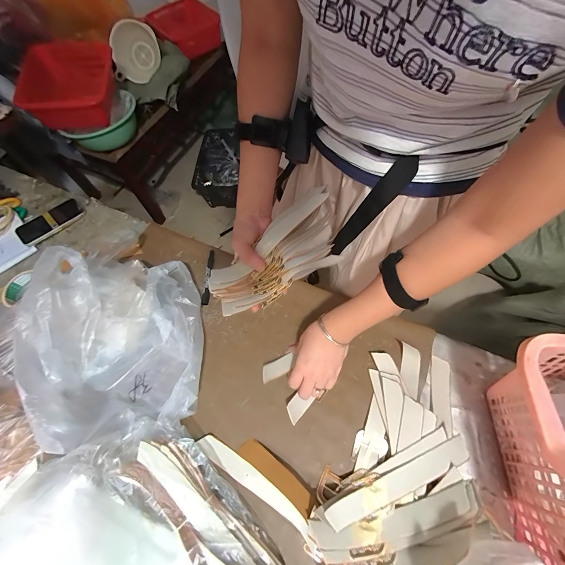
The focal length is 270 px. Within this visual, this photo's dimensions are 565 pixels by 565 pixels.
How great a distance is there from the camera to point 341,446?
1.446 ft

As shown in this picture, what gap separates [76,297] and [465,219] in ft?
1.953

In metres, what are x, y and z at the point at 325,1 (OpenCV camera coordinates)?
(0.034, -0.226, 0.221)

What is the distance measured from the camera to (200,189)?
1517 mm

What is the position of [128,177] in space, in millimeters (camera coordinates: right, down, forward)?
(-740, -501, 1308)

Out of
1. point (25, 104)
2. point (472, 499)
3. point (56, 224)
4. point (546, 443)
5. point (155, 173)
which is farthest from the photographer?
point (155, 173)

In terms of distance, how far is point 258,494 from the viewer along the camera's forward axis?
41.8 centimetres

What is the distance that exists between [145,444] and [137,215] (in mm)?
1664

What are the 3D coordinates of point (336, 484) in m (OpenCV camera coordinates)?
(0.083, 0.309, 0.418)

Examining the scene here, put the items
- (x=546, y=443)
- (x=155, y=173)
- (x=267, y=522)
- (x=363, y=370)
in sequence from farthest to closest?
1. (x=155, y=173)
2. (x=363, y=370)
3. (x=267, y=522)
4. (x=546, y=443)

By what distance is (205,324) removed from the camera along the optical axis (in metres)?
0.557

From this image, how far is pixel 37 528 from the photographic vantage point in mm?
347

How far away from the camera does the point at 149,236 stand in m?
0.666

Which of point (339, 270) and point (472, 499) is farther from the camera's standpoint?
point (339, 270)

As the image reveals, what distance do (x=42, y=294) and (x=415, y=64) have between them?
57.9cm

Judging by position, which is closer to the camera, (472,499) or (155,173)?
(472,499)

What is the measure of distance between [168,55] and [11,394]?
4.996 ft

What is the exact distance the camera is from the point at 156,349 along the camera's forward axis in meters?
0.532

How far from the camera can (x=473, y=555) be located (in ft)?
0.964

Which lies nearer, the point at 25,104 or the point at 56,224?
the point at 56,224

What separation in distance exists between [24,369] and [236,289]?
1.158 ft

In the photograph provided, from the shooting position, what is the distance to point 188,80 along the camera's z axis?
4.367ft

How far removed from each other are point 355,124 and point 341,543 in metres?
0.539
